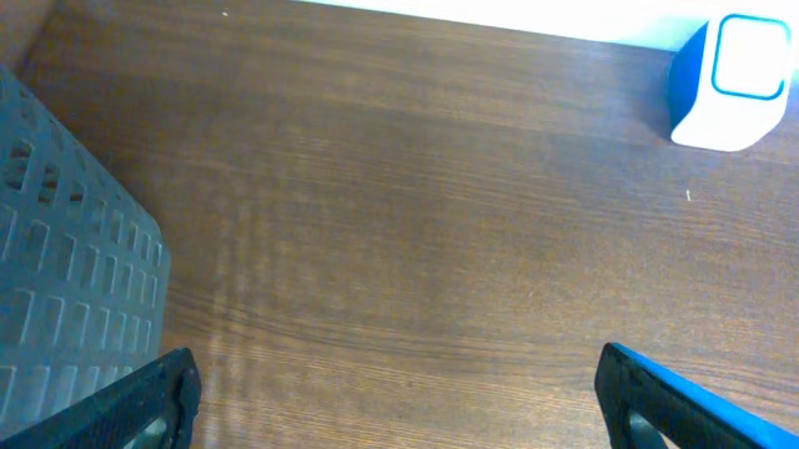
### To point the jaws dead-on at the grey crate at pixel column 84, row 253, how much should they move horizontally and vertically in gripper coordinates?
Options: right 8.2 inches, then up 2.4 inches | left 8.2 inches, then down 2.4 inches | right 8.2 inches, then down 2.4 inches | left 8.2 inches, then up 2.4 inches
left 8.2 inches, then down 2.4 inches

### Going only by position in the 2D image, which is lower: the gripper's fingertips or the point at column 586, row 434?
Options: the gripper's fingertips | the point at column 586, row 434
the point at column 586, row 434

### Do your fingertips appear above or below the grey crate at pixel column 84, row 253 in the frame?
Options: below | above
below

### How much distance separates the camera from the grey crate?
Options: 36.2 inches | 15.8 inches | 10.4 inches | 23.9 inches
10.4 inches

